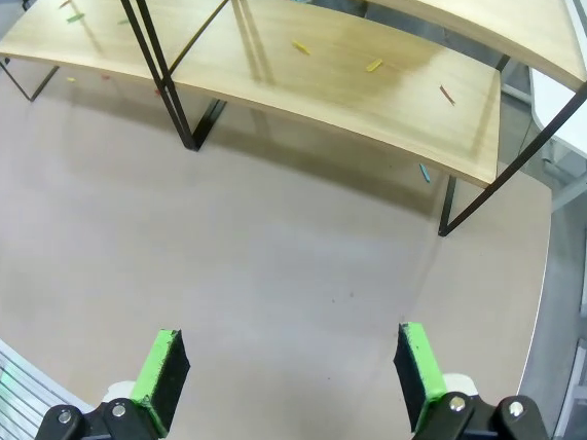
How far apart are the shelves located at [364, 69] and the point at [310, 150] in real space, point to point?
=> 172 mm.
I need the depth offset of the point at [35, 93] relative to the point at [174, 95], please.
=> 177 mm.
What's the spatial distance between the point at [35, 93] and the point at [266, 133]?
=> 510 mm.
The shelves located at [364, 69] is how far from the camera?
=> 418 mm.
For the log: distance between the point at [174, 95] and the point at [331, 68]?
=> 196 mm.
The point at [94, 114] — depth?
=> 586 mm.
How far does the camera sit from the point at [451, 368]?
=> 451 mm.
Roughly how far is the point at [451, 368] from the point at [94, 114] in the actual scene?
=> 714 mm.
